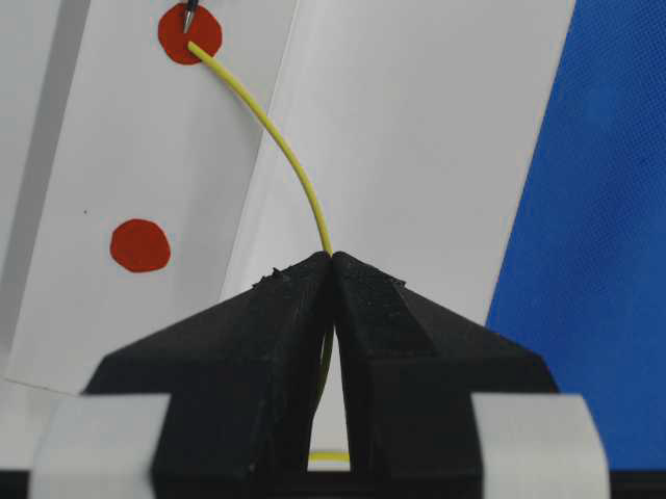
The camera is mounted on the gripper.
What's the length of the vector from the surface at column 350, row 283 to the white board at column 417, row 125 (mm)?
106 millimeters.
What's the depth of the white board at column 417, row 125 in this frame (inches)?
8.6 inches.
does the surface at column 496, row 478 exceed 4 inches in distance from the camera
No.
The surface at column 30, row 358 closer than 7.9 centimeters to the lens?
No.
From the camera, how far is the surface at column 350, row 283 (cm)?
12.7 centimeters.
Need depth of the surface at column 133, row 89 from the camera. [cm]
18.3 centimeters.
